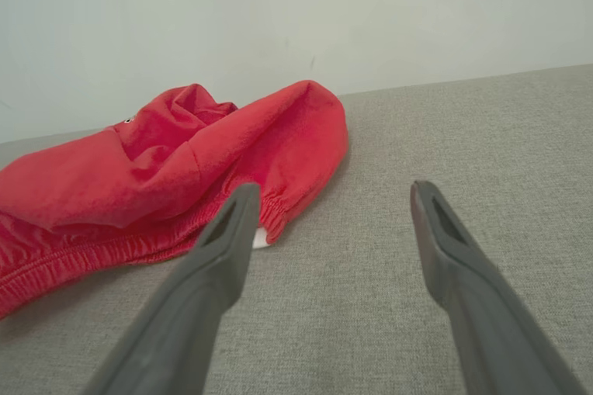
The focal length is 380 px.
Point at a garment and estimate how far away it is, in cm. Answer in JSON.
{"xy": [161, 185], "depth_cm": 21.5}
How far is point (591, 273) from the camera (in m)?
0.188
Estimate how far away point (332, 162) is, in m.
0.273
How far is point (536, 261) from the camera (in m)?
0.199
